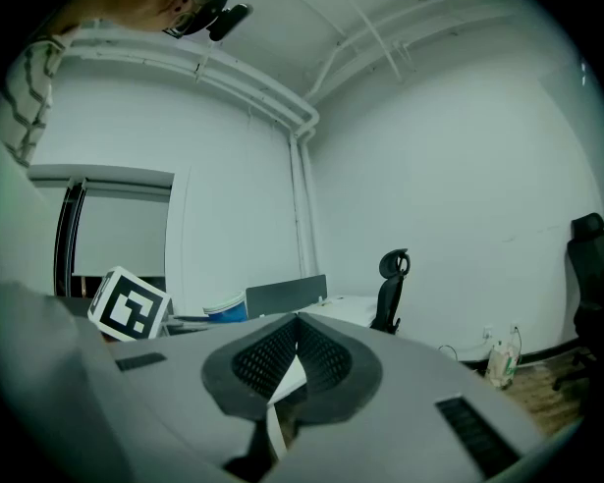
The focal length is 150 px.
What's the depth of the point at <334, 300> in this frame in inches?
51.5
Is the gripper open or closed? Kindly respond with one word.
Closed
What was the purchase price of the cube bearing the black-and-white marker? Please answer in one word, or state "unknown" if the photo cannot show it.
Unknown
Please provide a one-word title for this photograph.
Office
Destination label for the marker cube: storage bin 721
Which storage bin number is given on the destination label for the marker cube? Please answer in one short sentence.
The label gives storage bin 721.
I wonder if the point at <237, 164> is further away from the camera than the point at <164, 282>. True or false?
true
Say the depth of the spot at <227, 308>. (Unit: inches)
7.9
